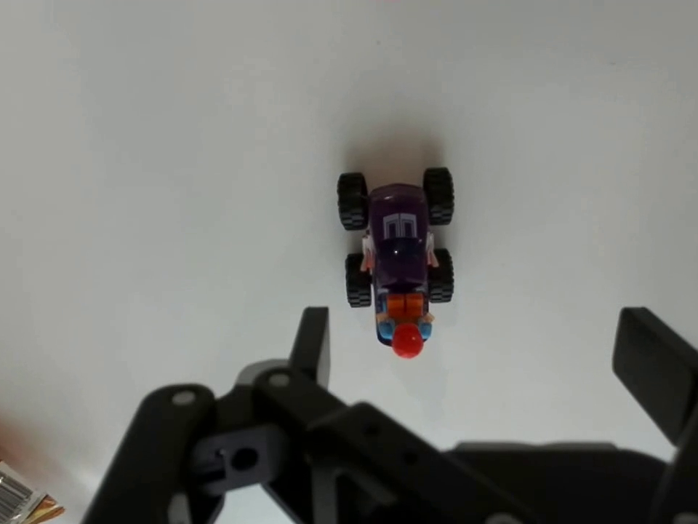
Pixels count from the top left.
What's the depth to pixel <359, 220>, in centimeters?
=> 25.0 cm
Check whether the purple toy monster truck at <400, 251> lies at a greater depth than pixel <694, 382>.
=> yes
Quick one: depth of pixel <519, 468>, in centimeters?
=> 8.9 cm
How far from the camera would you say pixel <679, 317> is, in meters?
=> 0.288 m
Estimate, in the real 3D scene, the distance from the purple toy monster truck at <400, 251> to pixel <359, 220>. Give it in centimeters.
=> 2.9 cm
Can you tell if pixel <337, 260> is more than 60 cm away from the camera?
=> no
